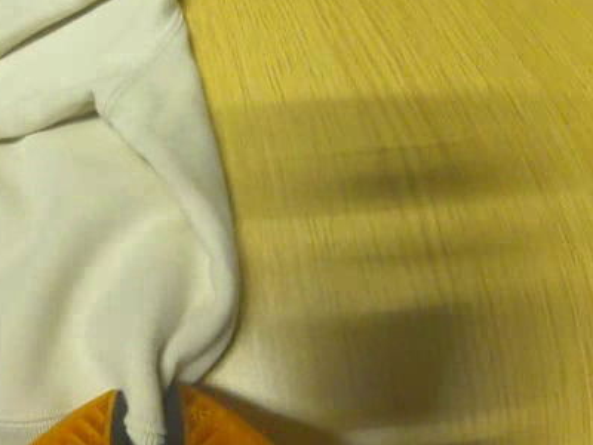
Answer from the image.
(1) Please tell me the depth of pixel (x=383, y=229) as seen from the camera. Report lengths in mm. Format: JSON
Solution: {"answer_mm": 171}
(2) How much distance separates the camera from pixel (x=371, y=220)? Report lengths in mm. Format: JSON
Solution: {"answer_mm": 172}
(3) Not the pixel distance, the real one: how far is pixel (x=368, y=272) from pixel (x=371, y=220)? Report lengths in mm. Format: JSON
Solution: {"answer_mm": 22}
